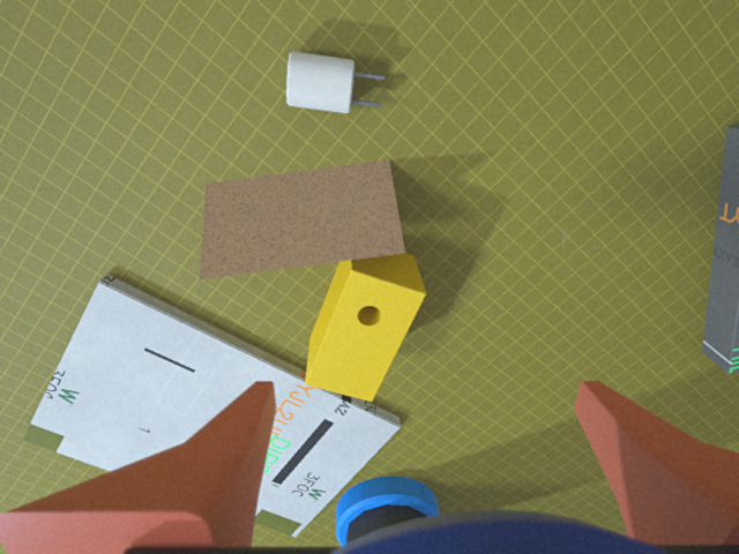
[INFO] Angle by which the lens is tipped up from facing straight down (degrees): 28°
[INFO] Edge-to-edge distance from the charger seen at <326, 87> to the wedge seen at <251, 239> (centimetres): 3 centimeters
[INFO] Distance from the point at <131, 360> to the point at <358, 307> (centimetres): 17 centimeters
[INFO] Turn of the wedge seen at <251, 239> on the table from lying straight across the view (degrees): 7°
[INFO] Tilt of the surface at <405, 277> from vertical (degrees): 0°
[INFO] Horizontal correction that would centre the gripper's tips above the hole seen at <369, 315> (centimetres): 5 centimeters
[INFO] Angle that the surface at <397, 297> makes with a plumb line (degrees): 90°
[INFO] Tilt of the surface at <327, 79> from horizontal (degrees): 5°
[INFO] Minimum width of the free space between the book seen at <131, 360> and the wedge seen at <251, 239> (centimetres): 6 centimeters
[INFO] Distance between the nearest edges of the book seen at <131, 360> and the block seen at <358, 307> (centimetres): 3 centimeters
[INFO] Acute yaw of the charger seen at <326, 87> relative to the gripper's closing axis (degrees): 7°
